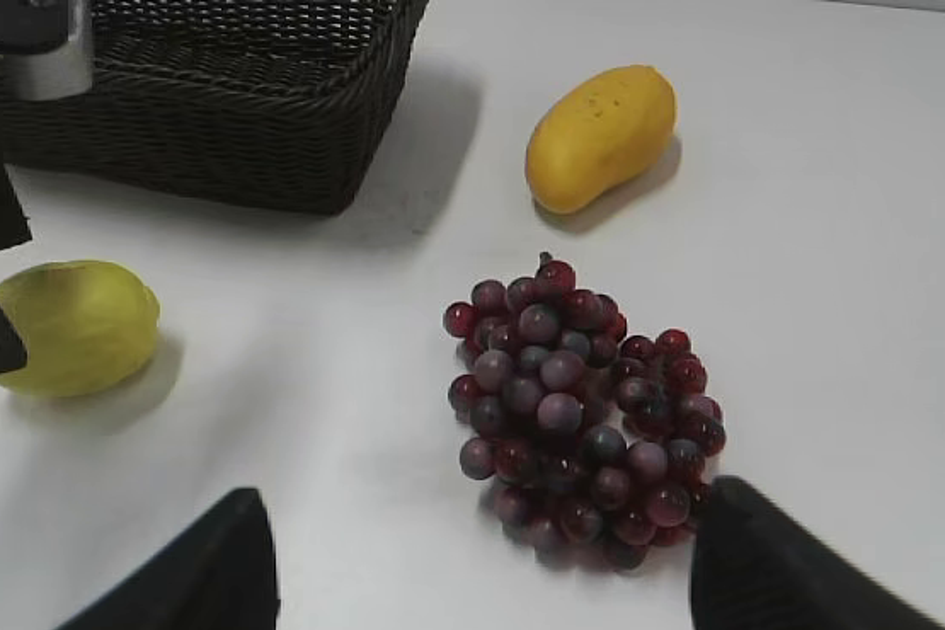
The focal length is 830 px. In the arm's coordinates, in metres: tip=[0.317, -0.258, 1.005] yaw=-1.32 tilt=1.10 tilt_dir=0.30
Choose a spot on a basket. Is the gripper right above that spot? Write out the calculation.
Basket: pixel (223, 87)
Going straight down, the gripper lands: below the image
Gap right in the image ≈ -0.126 m
Gap up in the image ≈ 0.291 m
Image right, in the arm's axes = (cos(yaw), sin(yaw)) = (cos(-1.32), sin(-1.32)) = (0.248, -0.969)
Image up, in the arm's axes = (-sin(yaw), cos(yaw)) = (0.969, 0.248)
Move = gap right · image right + gap up · image up = -0.126 · (0.248, -0.969) + 0.291 · (0.969, 0.248) = (0.251, 0.194) m
Target = tip + move = (0.317, -0.258) + (0.251, 0.194) = (0.568, -0.064) m
Length of the move = √(0.251² + 0.194²) = 0.317 m
Lined up (within 0.02 m)? 0.317 ≥ 0.02, so no
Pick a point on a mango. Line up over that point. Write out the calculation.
Mango: pixel (600, 135)
Going straight down, the gripper lands: below the image
Gap right in the image ≈ 0.049 m
Gap up in the image ≈ 0.299 m
Image right, in the arm's axes = (cos(yaw), sin(yaw)) = (cos(-1.32), sin(-1.32)) = (0.248, -0.969)
Image up, in the arm's axes = (-sin(yaw), cos(yaw)) = (0.969, 0.248)
Move = gap right · image right + gap up · image up = 0.049 · (0.248, -0.969) + 0.299 · (0.969, 0.248) = (0.302, 0.027) m
Target = tip + move = (0.317, -0.258) + (0.302, 0.027) = (0.619, -0.231) m
Length of the move = √(0.302² + 0.027²) = 0.303 m
Already lined up (within 0.02 m)? 0.303 ≥ 0.02, so no
